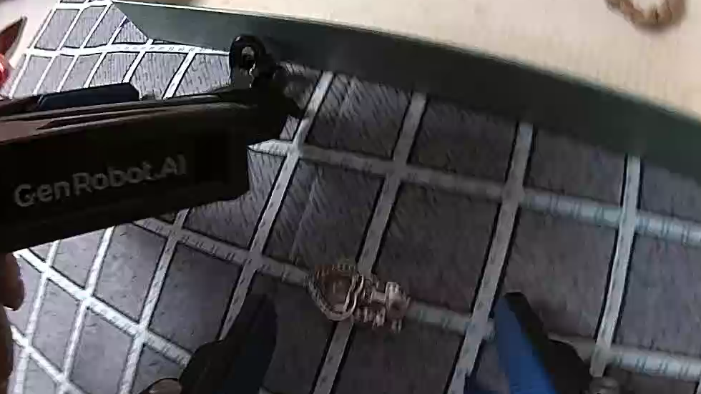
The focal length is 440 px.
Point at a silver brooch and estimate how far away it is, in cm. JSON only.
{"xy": [360, 297], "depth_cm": 13.6}
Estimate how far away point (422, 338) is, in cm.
12.8
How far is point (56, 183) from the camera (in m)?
0.07
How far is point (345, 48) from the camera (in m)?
0.14
